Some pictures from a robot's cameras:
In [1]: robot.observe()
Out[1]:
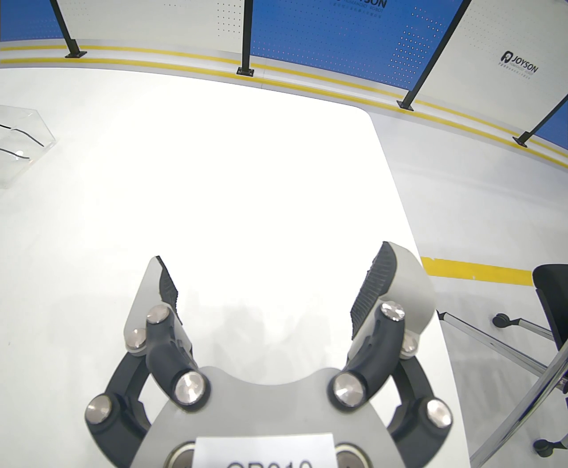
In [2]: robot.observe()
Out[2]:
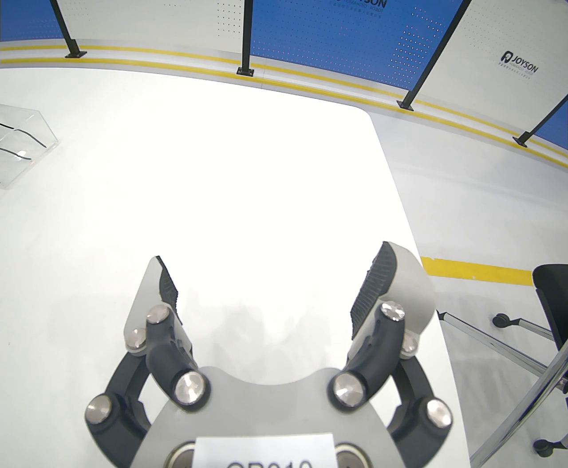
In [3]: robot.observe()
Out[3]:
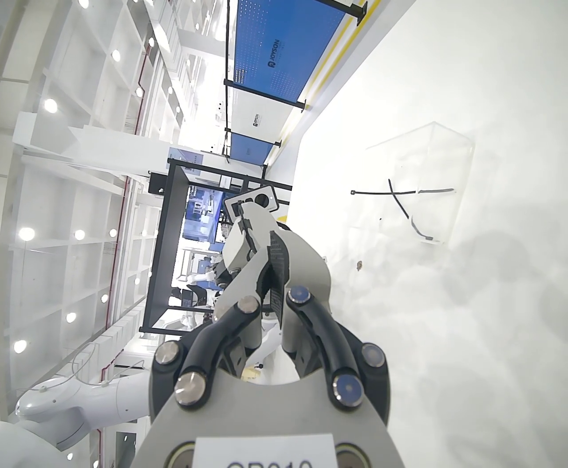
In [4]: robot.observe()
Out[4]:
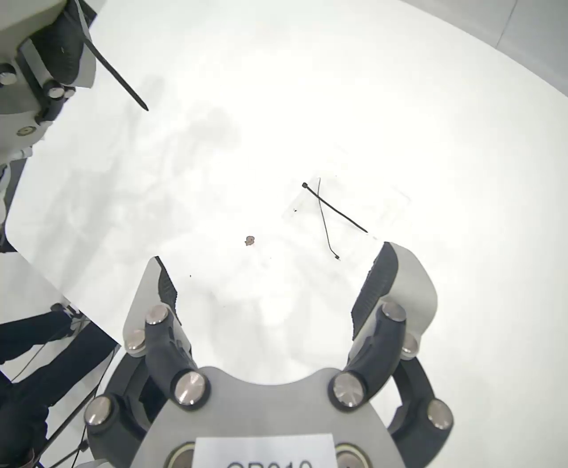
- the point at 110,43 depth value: 30.2 cm.
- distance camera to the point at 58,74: 11.3 cm.
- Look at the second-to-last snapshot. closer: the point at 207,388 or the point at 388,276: The point at 207,388.
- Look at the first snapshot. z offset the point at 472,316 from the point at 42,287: 88.1 cm.
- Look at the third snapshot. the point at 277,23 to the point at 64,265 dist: 391.8 cm.
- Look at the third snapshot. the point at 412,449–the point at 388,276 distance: 14.7 cm.
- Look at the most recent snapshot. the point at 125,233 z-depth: 30.6 cm.
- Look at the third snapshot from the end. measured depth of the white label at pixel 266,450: 4.8 cm.
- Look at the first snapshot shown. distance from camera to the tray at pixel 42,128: 27.1 cm.
